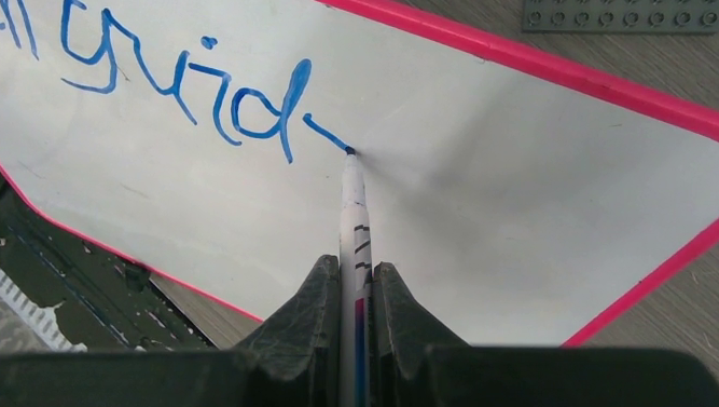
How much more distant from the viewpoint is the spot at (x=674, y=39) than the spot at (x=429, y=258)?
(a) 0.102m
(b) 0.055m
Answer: (a) 0.102m
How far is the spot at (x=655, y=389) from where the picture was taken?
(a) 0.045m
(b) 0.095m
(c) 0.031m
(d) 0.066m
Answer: (c) 0.031m
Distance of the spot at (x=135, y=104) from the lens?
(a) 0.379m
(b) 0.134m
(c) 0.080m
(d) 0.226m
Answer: (d) 0.226m
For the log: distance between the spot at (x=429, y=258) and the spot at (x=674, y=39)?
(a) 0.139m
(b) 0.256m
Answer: (b) 0.256m
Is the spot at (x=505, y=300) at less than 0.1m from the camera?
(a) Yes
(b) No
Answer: (b) No
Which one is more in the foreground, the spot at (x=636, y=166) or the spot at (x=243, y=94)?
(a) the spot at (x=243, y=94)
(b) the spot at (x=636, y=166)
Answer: (b) the spot at (x=636, y=166)
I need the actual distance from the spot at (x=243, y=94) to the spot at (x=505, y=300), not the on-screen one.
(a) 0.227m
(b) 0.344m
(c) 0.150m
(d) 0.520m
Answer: (c) 0.150m
